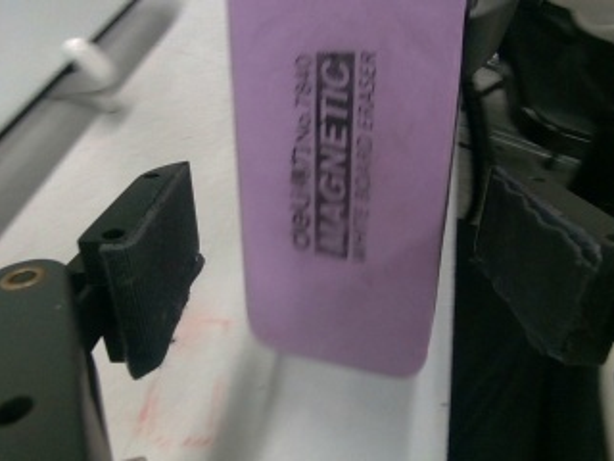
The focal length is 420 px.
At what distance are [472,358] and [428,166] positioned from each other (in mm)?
124

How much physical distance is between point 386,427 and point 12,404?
13.3 centimetres

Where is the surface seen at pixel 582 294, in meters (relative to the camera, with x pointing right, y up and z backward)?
(0.046, -0.011, -0.068)

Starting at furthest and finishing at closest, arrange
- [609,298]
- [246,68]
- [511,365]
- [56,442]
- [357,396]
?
[511,365], [357,396], [246,68], [609,298], [56,442]

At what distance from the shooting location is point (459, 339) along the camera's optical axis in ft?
0.619

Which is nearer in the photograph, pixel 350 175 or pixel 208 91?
pixel 350 175

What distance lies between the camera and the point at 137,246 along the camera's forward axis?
7.6 cm

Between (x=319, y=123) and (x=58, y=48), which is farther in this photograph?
(x=58, y=48)

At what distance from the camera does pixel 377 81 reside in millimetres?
89

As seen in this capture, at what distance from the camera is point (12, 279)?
71 millimetres

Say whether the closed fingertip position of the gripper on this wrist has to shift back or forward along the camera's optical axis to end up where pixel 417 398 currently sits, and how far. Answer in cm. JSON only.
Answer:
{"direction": "forward", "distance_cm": 5.4}

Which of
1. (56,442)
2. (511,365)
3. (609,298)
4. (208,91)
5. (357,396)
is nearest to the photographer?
(56,442)

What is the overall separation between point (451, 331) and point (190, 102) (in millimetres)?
177

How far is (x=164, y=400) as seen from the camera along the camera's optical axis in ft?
0.475

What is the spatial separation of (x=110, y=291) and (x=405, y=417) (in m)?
0.124

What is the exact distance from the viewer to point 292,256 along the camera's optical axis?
0.107m

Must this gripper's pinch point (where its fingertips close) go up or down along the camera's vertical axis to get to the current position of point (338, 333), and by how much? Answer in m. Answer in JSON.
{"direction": "down", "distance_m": 0.032}

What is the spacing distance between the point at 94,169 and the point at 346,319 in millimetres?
144

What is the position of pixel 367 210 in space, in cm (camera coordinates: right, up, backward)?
(1.5, 0.5, -10.2)

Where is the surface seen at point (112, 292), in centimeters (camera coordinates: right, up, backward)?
(-3.5, -1.1, -7.6)

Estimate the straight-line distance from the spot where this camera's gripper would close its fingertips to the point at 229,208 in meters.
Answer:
0.096

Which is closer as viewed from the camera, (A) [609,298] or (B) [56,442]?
(B) [56,442]

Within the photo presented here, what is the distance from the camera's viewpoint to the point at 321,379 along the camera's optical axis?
159 mm

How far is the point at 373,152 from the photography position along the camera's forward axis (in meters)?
0.097

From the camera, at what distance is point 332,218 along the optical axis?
10.4 cm

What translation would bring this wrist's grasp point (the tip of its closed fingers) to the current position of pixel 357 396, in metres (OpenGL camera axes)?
(0.013, -0.068, -0.050)

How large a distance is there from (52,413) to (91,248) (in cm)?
3.3
